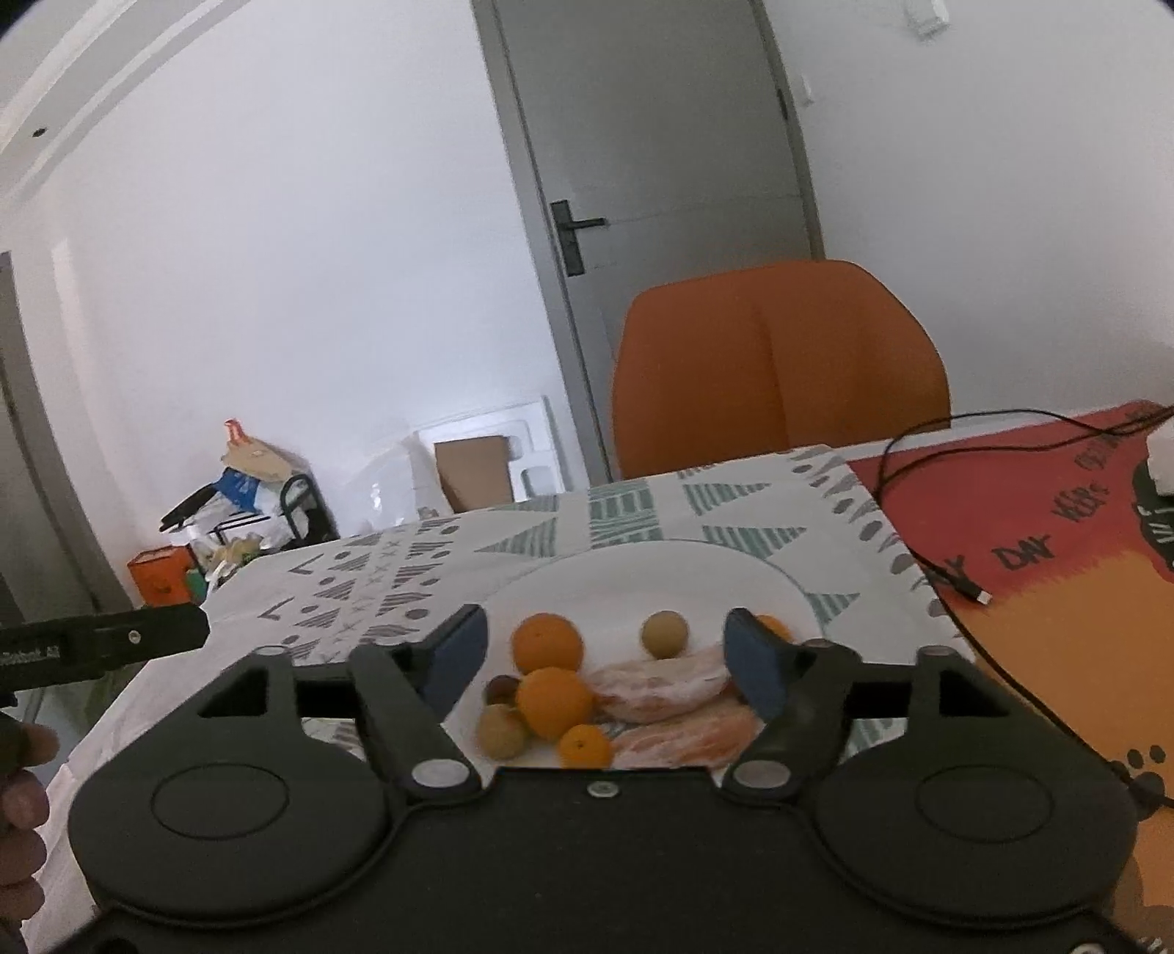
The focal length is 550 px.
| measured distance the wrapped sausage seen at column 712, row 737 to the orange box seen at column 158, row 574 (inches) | 104.3 |
